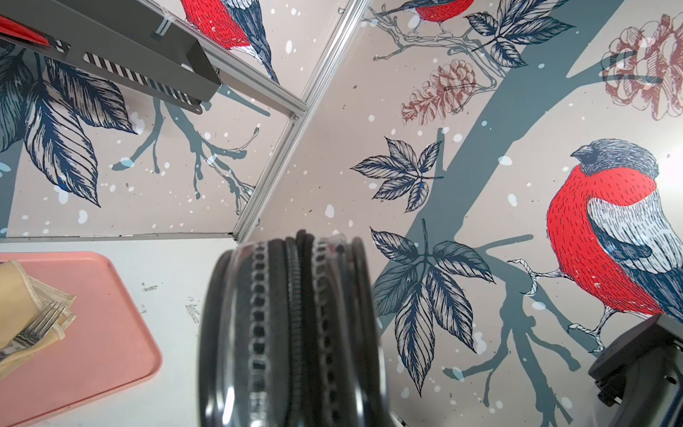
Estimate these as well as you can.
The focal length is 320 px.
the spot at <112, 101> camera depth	52.3 centimeters
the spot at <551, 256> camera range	66.1 centimeters
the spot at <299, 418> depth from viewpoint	6.6 centimeters
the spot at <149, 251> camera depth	64.8 centimeters
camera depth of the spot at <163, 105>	60.1 centimeters
